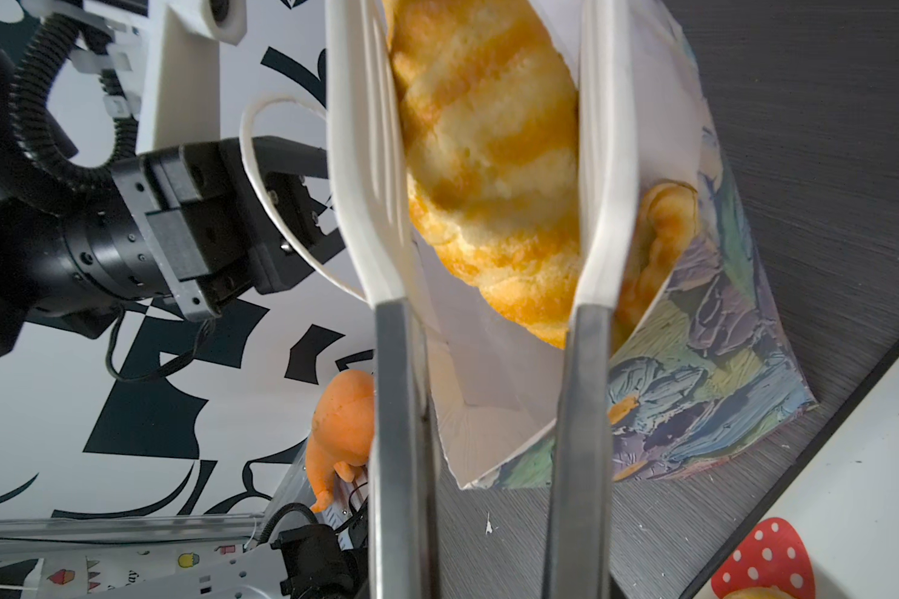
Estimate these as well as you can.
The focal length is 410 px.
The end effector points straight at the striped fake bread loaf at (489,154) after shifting 0.1 centimetres to the right and 7.9 centimetres up.
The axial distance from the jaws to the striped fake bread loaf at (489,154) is 4.9 centimetres.
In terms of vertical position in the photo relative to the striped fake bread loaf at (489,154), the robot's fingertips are further down.
